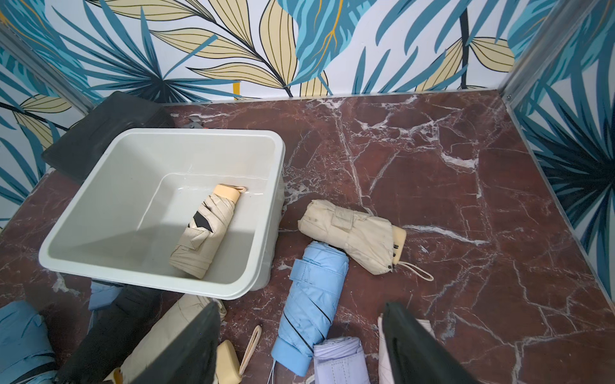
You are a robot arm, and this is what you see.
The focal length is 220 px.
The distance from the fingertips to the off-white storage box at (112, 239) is 401 millimetres.
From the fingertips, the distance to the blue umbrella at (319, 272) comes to 235 millimetres.
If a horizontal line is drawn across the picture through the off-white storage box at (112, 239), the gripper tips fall below it.
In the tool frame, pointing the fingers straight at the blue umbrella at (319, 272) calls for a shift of 23 millimetres right and 158 millimetres down.
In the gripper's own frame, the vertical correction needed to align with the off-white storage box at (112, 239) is 136 millimetres down.
